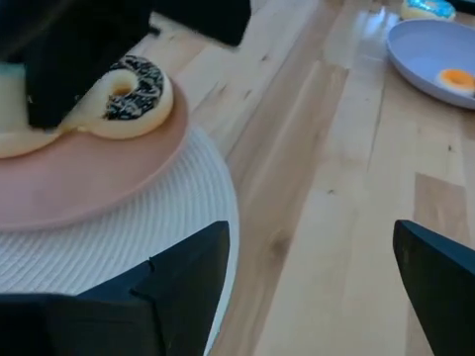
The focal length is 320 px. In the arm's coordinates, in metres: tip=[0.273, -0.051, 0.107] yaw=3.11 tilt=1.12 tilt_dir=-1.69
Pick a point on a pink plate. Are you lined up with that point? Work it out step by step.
Pink plate: pixel (84, 183)
Spot straight below the gripper: (271, 342)
Gap right in the picture: about -0.142 m
Gap up in the picture: about 0.098 m
Picture right, in the arm's axes = (cos(yaw), sin(yaw)) = (cos(3.11), sin(3.11)) = (-1.000, 0.032)
Picture up, in the arm's axes = (-sin(yaw), cos(yaw)) = (-0.032, -1.000)
Move = gap right * picture right + gap up * picture up = -0.142 * (-1.000, 0.032) + 0.098 * (-0.032, -1.000) = (0.139, -0.103) m
Target = tip + move = (0.273, -0.051) + (0.139, -0.103) = (0.412, -0.154) m
Length of the move = sqrt(0.139^2 + (-0.103)^2) = 0.173 m
Lined up (within 0.02 m)? 0.173 >= 0.02, so no
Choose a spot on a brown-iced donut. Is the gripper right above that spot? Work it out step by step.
Brown-iced donut: pixel (125, 94)
Spot straight below the gripper: (271, 342)
Gap right in the picture: about -0.129 m
Gap up in the picture: about 0.165 m
Picture right, in the arm's axes = (cos(yaw), sin(yaw)) = (cos(3.11), sin(3.11)) = (-1.000, 0.032)
Picture up, in the arm's axes = (-sin(yaw), cos(yaw)) = (-0.032, -1.000)
Move = gap right * picture right + gap up * picture up = -0.129 * (-1.000, 0.032) + 0.165 * (-0.032, -1.000) = (0.124, -0.169) m
Target = tip + move = (0.273, -0.051) + (0.124, -0.169) = (0.397, -0.220) m
Length of the move = sqrt(0.124^2 + (-0.169)^2) = 0.210 m
Lined up (within 0.02 m)? 0.210 >= 0.02, so no
